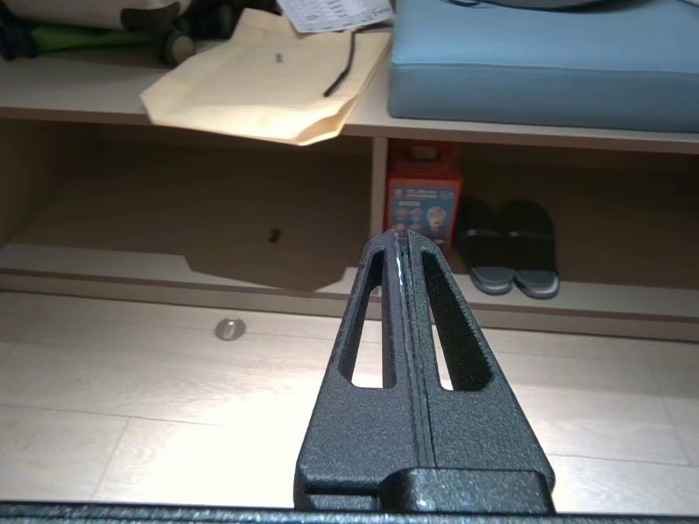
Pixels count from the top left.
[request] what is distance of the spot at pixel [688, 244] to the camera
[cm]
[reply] 99.5 cm.
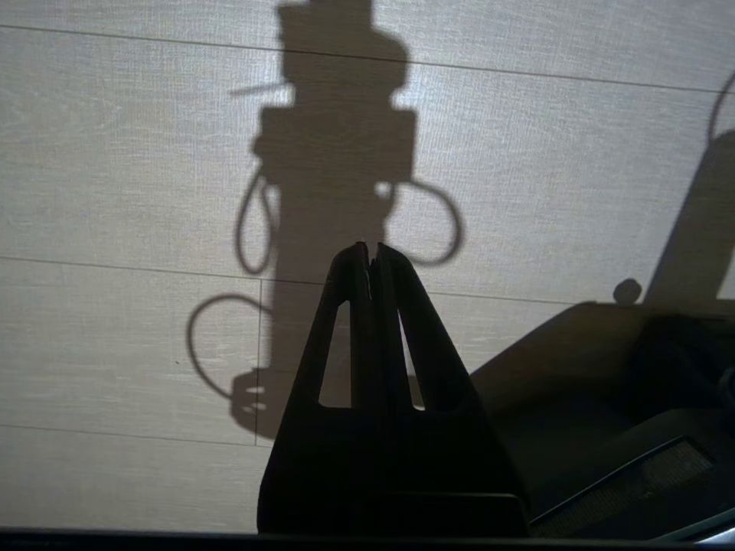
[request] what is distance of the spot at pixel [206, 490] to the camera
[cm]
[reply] 55.0 cm.
